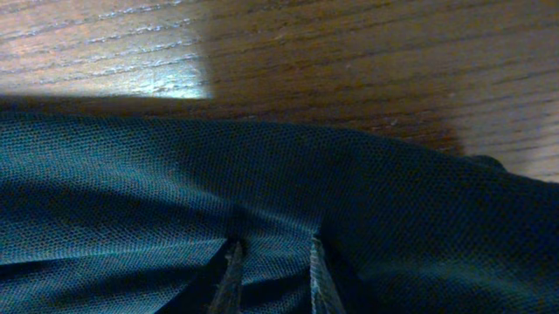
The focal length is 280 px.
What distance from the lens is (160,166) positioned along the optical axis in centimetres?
7.7

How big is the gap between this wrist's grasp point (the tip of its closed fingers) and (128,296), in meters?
0.055

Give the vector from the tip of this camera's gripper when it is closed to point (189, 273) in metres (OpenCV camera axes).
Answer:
(-0.030, 0.006, 0.004)

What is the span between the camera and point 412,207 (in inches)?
2.86

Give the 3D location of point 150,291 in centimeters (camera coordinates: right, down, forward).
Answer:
(-4.5, 4.9, 10.0)

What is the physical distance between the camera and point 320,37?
68 millimetres

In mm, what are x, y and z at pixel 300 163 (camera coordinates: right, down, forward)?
(7, 2, 78)

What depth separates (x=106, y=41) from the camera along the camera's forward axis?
2.74 inches

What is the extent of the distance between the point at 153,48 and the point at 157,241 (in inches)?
2.17

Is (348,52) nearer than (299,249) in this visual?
Yes

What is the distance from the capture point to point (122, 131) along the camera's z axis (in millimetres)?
76

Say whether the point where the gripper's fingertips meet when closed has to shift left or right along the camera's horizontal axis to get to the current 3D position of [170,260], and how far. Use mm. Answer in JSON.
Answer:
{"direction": "left", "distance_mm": 36}

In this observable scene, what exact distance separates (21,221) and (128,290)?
40 mm

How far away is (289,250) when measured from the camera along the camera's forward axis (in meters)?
0.090

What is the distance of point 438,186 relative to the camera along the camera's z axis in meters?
0.071

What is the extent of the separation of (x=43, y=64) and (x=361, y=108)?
0.084 meters

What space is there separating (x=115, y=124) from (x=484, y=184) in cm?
9.6

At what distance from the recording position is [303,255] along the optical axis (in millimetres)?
91

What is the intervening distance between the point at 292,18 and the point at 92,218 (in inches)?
3.17

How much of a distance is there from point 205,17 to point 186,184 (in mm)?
44

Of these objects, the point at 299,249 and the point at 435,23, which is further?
the point at 299,249

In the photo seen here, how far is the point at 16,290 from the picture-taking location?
10.3 centimetres

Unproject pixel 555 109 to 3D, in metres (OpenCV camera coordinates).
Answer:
(0.075, -0.012, 0.075)
